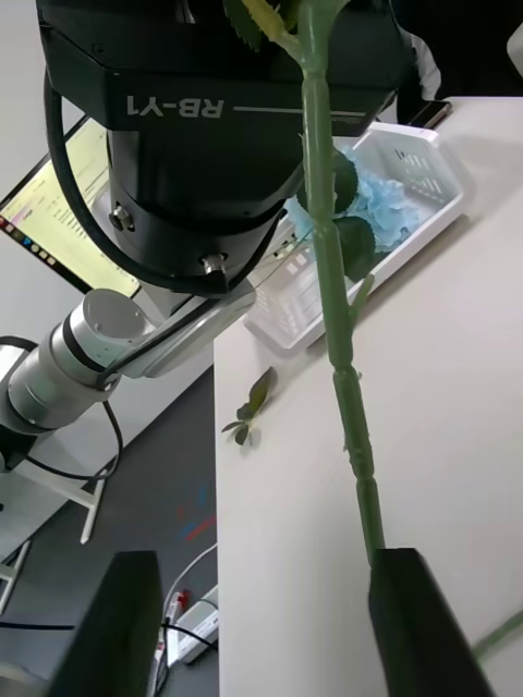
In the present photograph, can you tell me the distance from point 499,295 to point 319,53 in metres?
0.463

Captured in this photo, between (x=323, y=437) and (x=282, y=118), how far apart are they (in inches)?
17.62

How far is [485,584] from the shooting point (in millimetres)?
312

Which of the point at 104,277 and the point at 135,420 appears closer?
the point at 104,277

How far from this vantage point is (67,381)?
0.977 ft

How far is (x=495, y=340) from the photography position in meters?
0.436

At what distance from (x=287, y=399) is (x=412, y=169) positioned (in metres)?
0.415

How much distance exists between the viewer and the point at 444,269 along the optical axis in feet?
1.844

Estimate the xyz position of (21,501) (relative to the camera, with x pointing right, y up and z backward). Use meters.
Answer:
(-1.836, -1.187, -3.320)

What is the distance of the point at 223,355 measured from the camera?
0.938 meters

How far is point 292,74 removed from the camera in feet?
0.418

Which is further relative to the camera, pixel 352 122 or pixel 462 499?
pixel 462 499

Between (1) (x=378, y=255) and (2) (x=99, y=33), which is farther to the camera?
(1) (x=378, y=255)

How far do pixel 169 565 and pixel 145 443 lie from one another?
3.997 ft

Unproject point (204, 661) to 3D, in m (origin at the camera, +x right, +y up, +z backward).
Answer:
(-0.181, -1.094, -1.486)

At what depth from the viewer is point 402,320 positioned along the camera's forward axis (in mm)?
565

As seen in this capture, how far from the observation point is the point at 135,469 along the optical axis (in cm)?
294.9
